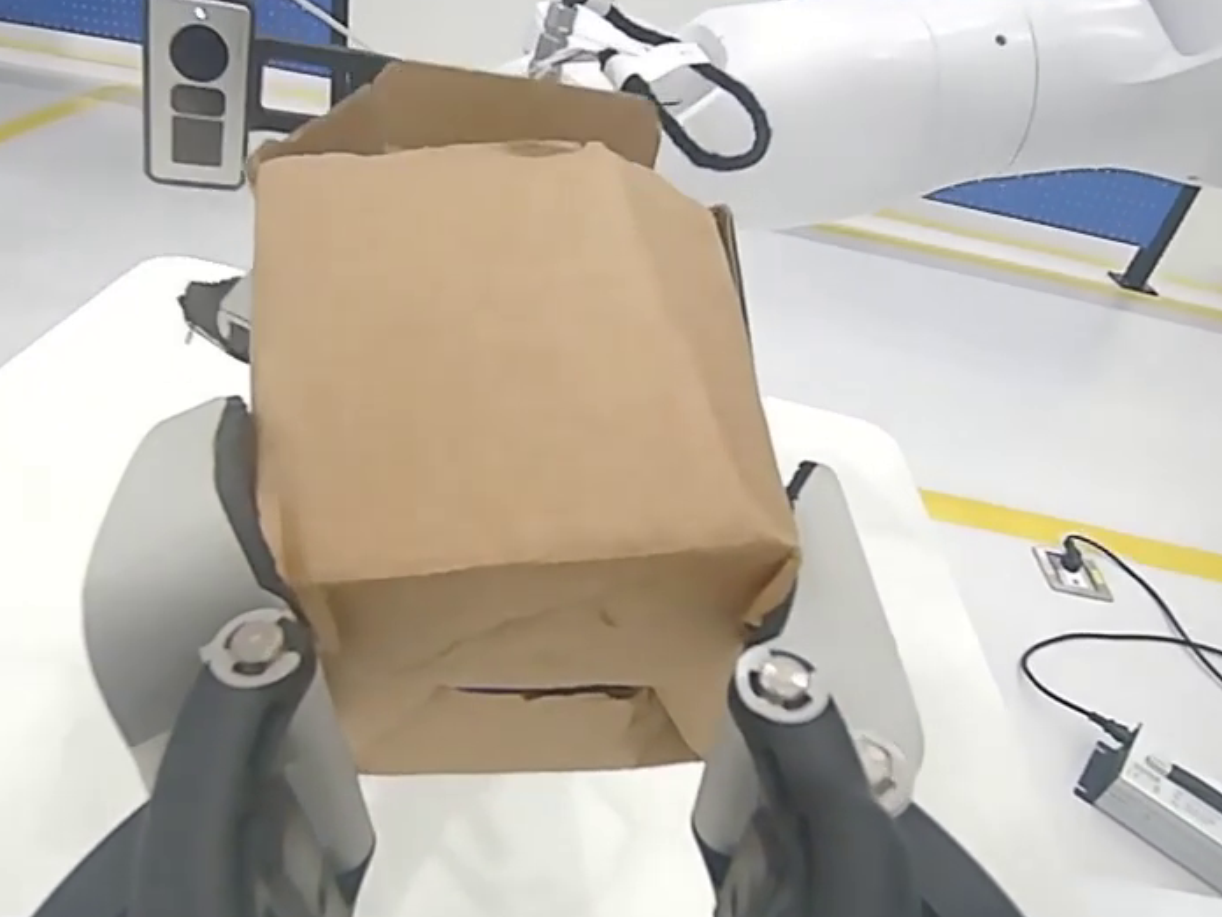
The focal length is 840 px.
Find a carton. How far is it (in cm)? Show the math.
Position in the image: (501, 380)
Opposite edges: (259, 473), (771, 442)
Apparent size = sqrt((771 - 259)^2 + (473 - 442)^2) = 513 px
True size: about 6.7 cm
Distance from the camera = focal length * true size / apparent size = 840 * 6.7 / 513 = 11.0 cm
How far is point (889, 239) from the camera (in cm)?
285.6
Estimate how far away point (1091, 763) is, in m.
1.156
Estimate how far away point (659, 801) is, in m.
0.350
